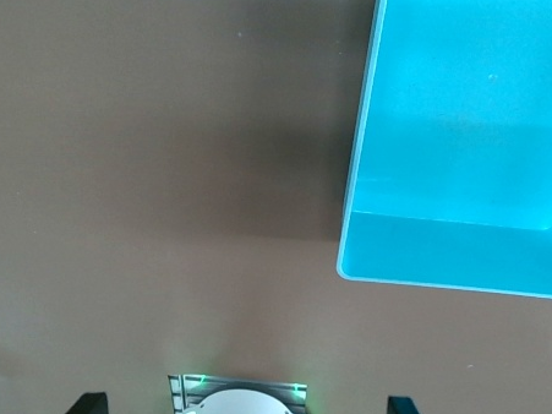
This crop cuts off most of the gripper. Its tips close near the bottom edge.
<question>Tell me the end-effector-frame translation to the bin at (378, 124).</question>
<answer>Right by 10.3 centimetres, up by 13.1 centimetres and forward by 29.6 centimetres.</answer>
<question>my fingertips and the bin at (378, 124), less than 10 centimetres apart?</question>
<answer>No.</answer>
